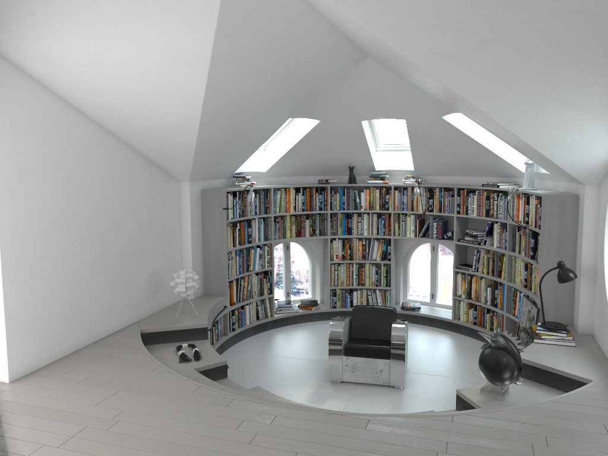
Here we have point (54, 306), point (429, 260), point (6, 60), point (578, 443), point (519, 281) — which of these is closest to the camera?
point (578, 443)

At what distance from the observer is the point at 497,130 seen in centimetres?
497

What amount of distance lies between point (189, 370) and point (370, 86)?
3753 millimetres

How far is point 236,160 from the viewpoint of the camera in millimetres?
6714

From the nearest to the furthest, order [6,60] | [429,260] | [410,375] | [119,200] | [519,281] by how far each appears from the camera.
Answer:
[6,60] → [119,200] → [410,375] → [519,281] → [429,260]

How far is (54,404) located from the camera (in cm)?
379

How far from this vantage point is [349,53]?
210 inches

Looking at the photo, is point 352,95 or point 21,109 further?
point 352,95

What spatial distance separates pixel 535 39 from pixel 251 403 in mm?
3039

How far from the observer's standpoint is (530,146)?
447cm

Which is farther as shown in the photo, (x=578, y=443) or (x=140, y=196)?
(x=140, y=196)

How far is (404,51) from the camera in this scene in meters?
3.37

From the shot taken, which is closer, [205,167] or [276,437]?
[276,437]

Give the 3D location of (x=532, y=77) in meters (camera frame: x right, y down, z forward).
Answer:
(1.51, -0.89, 3.47)

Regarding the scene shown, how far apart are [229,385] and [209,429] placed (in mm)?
1491

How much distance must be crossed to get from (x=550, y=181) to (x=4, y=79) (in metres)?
5.63

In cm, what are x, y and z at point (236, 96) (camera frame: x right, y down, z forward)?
(-60, -103, 468)

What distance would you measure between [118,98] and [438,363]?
4.59 meters

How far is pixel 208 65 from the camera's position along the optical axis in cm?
381

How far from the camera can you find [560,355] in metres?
4.66

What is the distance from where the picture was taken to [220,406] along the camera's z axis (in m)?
3.75

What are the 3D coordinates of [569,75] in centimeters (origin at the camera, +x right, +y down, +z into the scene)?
(171, -88, 340)

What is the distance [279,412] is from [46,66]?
317 cm
